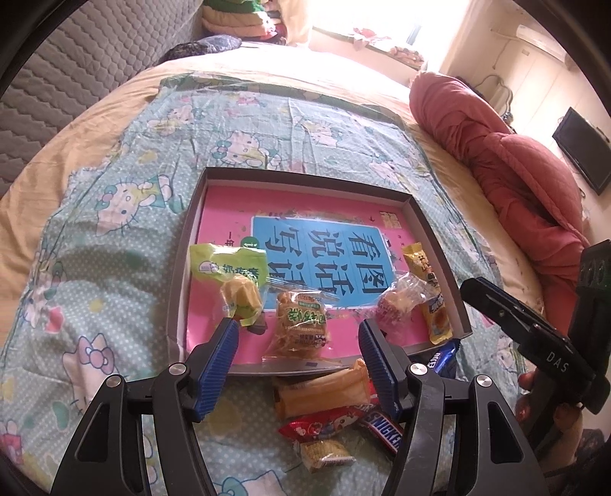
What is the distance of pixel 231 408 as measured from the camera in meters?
0.15

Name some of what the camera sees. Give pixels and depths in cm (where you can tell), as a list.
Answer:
- shallow tray (180, 282): 18.1 cm
- bed (115, 126)
- orange-wrapped pastry (325, 385): 15.0 cm
- cartoon-print sheet (126, 229): 20.1 cm

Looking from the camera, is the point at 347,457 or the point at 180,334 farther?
the point at 180,334

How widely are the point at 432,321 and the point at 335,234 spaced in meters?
0.15

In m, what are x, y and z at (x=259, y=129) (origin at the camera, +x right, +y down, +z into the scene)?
(-0.074, -0.238, 0.372)

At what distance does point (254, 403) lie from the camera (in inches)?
6.28

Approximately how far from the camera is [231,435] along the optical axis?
139 mm

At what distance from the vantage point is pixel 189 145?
0.31m

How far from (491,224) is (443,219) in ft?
0.79

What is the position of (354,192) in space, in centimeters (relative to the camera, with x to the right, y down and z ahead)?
(7.5, -9.6, 31.5)

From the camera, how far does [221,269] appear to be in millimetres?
199

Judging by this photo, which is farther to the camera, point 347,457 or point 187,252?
point 187,252

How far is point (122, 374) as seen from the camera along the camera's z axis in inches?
5.10

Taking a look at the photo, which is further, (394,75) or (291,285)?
(394,75)

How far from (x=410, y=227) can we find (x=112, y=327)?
38.7 centimetres

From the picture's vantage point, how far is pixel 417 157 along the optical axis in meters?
0.49

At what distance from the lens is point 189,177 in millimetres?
275

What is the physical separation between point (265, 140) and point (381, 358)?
1.243 feet
